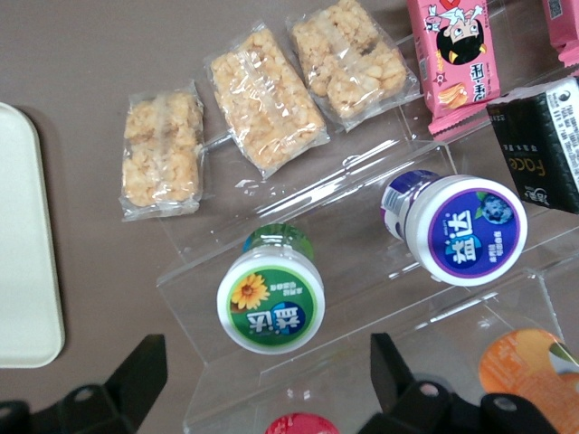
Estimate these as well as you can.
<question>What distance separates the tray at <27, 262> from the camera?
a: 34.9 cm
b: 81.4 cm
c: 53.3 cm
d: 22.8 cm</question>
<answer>a: 34.9 cm</answer>
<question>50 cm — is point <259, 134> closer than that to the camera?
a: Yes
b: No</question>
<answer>a: Yes</answer>
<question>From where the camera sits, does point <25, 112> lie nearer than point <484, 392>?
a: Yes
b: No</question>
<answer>b: No</answer>
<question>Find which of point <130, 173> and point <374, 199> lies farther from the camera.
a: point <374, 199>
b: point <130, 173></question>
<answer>a: point <374, 199></answer>
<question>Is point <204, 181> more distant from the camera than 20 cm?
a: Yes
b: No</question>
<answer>a: Yes</answer>
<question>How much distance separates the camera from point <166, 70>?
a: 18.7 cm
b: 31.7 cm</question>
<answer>b: 31.7 cm</answer>
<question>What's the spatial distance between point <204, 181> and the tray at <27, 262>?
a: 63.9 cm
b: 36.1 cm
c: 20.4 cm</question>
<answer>c: 20.4 cm</answer>
